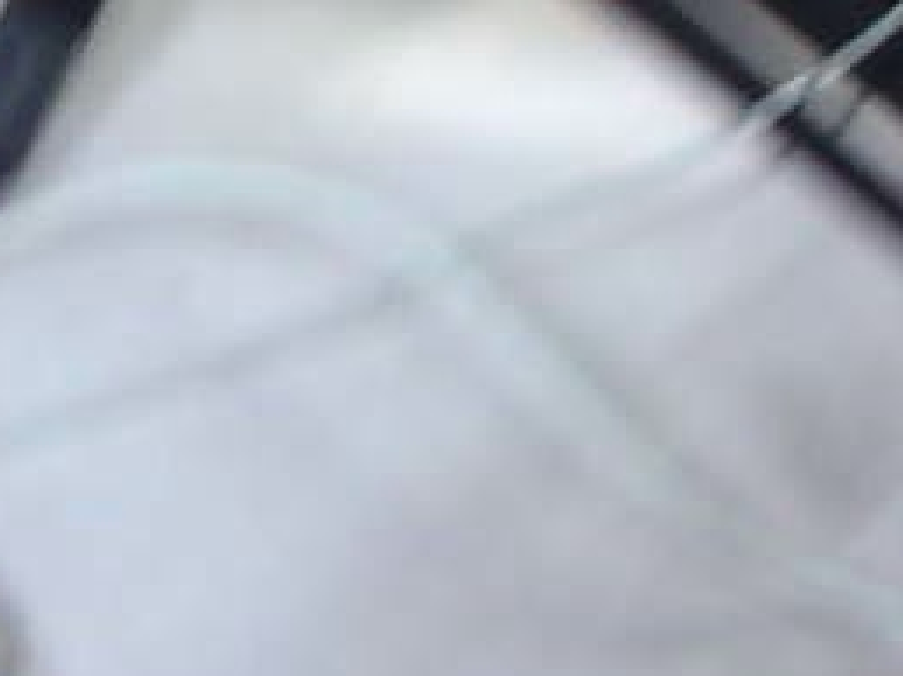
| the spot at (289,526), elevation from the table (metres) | 0.00 |
